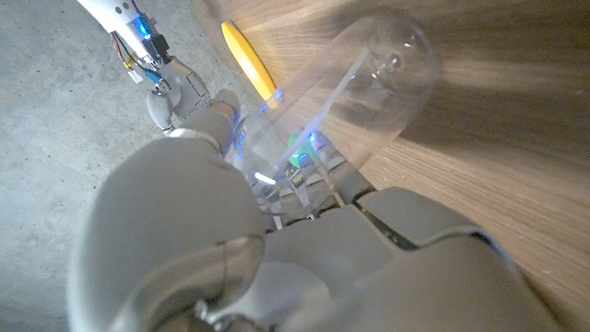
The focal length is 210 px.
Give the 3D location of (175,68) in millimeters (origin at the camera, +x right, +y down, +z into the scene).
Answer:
(-226, -185, 406)

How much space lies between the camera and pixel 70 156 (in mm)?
835

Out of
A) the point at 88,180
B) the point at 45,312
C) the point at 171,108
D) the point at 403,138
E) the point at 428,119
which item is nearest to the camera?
the point at 428,119

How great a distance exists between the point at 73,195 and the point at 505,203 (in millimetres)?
1314

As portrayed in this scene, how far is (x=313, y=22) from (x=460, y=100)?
0.124 m

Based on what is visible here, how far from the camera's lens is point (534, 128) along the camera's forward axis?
9.0cm

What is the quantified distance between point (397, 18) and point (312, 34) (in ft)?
0.315

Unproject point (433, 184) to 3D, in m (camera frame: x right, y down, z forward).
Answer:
(0.124, 0.011, 0.179)

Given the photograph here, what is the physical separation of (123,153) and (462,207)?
1136mm

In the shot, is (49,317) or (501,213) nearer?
(501,213)

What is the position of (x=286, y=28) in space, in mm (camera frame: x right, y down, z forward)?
(-4, -140, 220)

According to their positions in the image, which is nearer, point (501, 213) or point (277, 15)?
point (501, 213)

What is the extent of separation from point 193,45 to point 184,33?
0.154 feet

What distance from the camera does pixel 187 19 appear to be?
85.4cm

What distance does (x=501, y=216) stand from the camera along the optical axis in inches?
5.41

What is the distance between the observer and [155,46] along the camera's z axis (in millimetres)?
354

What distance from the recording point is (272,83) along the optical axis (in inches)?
15.66

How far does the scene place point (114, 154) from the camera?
888 mm

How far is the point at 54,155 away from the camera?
818 millimetres

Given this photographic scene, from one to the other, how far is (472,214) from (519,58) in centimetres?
12.1

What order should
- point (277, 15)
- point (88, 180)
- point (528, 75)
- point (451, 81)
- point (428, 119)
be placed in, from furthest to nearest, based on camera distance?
point (88, 180)
point (277, 15)
point (428, 119)
point (451, 81)
point (528, 75)

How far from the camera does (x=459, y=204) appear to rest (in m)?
0.167

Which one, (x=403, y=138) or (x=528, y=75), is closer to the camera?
(x=528, y=75)
